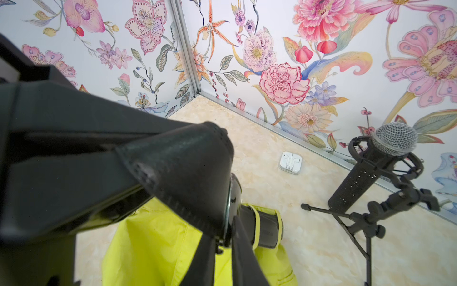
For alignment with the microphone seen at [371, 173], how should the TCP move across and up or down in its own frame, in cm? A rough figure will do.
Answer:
27 centimeters right and 10 centimeters down
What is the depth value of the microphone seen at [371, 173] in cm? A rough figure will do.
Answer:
29 centimeters
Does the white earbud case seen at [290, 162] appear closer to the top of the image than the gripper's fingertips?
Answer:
yes
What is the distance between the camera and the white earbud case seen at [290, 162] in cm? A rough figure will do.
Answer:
48 centimeters
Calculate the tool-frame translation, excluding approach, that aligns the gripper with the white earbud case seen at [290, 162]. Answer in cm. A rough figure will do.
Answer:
20 centimeters right and 19 centimeters down
